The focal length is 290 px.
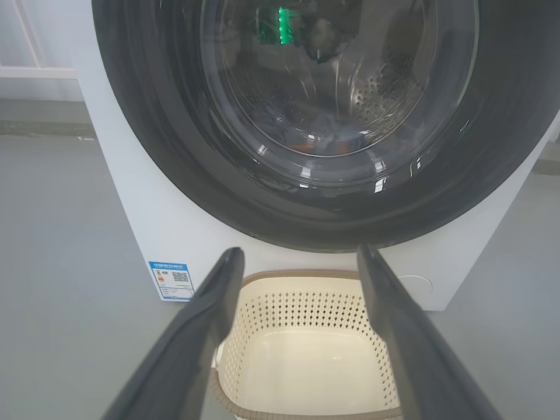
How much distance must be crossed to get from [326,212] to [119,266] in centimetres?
51.5

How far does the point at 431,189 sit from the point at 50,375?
634mm

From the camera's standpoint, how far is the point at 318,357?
1.626ft

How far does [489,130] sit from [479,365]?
0.420 metres

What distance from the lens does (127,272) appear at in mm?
640

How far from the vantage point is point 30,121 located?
1.092 m

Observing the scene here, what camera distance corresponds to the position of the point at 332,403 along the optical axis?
43.2 centimetres

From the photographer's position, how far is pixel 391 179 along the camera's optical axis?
35.1 centimetres

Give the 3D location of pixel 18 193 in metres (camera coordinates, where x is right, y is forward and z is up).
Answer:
(-0.732, 0.837, 0.047)

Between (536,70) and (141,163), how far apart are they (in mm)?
455

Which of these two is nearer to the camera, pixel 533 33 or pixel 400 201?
pixel 533 33

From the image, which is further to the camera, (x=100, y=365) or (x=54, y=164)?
(x=54, y=164)

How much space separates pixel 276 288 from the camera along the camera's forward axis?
48.7cm

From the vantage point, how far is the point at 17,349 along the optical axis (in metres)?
0.506

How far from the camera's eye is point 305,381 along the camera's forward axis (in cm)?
46.6

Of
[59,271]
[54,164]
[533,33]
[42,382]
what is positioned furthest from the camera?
[54,164]

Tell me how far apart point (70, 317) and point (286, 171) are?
50.2 centimetres

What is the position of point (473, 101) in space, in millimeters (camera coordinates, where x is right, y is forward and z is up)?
(206, 280, 116)

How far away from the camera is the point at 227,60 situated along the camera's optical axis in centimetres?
32.0

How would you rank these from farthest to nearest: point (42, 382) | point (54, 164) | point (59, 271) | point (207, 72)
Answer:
point (54, 164), point (59, 271), point (42, 382), point (207, 72)

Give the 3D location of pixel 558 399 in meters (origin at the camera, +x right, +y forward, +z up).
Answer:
(0.454, 0.408, -0.313)

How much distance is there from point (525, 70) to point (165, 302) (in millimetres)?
650

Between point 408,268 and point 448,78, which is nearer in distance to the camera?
point 448,78
